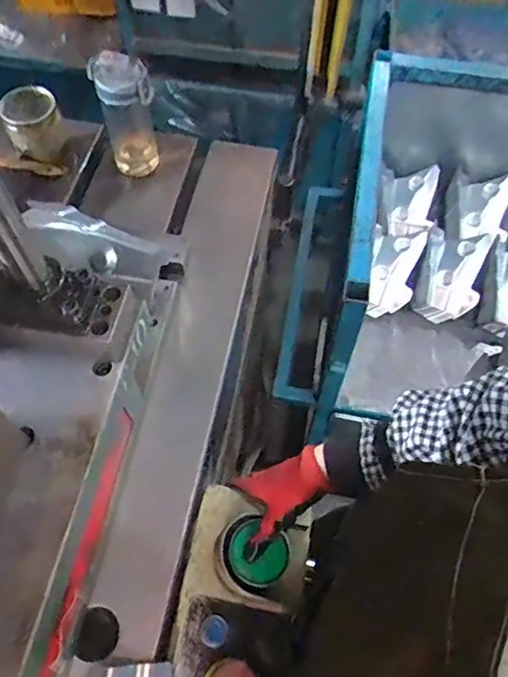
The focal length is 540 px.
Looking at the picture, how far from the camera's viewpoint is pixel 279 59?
1.585 metres

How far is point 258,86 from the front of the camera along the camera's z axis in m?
1.751

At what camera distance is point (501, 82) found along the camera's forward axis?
111.4cm

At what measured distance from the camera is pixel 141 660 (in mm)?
544

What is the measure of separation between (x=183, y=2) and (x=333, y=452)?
1252 mm

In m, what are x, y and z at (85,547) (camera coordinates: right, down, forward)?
(-0.163, 0.202, 0.522)

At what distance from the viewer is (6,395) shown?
1.748ft

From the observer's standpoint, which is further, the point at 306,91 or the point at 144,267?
the point at 306,91

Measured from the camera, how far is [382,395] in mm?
1129

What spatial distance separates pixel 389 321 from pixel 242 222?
51.2 cm

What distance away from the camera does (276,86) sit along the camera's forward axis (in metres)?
1.716

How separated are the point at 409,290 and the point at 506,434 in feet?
2.824

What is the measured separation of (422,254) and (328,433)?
45.6cm

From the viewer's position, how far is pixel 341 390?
1.103 m

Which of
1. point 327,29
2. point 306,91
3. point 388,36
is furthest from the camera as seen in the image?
point 388,36

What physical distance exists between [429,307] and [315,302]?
1.939ft

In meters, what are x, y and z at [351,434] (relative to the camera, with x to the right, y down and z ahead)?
(0.205, 0.202, 1.139)

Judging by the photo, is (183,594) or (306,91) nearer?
(183,594)

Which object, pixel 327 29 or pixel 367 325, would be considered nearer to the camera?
pixel 327 29

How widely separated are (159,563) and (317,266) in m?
1.264

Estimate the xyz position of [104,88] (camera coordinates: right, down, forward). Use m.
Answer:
(-0.206, -0.345, 0.744)

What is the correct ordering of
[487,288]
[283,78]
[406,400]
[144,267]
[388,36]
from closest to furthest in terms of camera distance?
[406,400] < [144,267] < [487,288] < [283,78] < [388,36]

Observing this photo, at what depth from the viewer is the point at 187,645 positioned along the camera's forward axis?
556mm
